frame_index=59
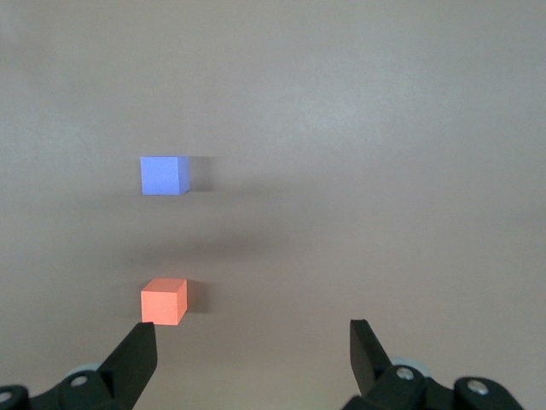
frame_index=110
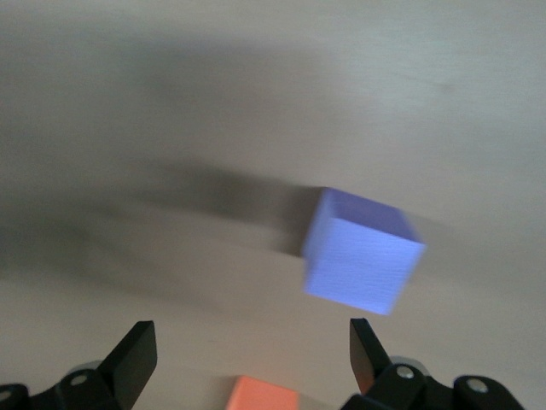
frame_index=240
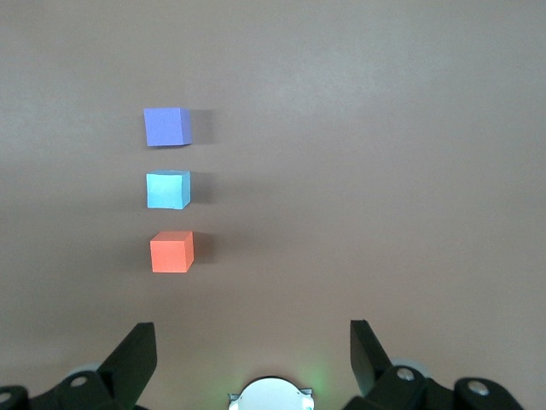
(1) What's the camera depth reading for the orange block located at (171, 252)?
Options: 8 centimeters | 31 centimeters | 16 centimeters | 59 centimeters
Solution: 59 centimeters
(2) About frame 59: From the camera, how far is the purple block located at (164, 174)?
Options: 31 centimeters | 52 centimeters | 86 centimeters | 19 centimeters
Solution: 52 centimeters
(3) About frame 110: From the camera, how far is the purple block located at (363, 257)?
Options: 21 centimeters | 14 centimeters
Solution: 21 centimeters
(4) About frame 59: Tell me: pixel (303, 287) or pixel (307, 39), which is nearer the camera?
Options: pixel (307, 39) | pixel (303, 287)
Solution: pixel (307, 39)
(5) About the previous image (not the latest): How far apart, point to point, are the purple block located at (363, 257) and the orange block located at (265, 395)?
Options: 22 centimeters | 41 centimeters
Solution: 22 centimeters
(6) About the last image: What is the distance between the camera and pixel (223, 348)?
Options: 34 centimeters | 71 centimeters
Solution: 71 centimeters
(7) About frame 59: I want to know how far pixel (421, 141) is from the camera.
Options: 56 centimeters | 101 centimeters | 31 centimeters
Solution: 56 centimeters
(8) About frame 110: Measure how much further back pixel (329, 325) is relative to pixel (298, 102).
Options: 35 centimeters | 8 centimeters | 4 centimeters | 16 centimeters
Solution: 8 centimeters
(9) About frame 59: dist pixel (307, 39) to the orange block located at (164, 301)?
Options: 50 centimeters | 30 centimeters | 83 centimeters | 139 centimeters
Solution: 50 centimeters
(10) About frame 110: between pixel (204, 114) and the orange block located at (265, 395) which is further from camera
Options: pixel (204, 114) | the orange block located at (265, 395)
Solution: the orange block located at (265, 395)
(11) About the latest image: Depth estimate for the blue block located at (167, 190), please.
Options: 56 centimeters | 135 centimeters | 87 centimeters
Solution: 56 centimeters
